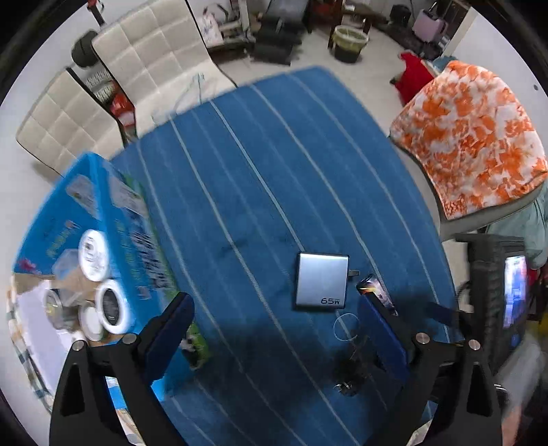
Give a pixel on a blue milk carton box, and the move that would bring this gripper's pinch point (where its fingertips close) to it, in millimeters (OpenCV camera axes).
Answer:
(103, 220), offset (-147, -46, 4)

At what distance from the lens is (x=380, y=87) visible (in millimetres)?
1122

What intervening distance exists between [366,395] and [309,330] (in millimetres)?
145

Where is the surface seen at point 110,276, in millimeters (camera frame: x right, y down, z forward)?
(-211, 55, 203)

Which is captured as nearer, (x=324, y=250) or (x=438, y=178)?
(x=324, y=250)

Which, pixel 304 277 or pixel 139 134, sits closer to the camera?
pixel 304 277

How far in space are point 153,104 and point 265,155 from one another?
0.751 m

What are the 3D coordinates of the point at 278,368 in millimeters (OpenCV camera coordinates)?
(4, 166, 219)

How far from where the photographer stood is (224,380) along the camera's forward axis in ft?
0.710

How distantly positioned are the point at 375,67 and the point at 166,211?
73.75 inches

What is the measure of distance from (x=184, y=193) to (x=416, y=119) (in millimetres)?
641

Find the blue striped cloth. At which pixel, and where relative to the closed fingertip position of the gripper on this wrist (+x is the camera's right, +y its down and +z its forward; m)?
[267, 178], offset (-0.010, -0.101, 0.122)

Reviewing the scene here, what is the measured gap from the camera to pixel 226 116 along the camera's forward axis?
26.8cm

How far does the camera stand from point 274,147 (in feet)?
0.850

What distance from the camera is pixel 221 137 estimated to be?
0.861 ft

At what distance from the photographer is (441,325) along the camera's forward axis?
219 millimetres

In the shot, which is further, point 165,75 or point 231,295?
point 165,75

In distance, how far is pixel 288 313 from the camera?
0.230m

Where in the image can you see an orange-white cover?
(476, 137)

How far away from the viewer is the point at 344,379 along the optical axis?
214 mm
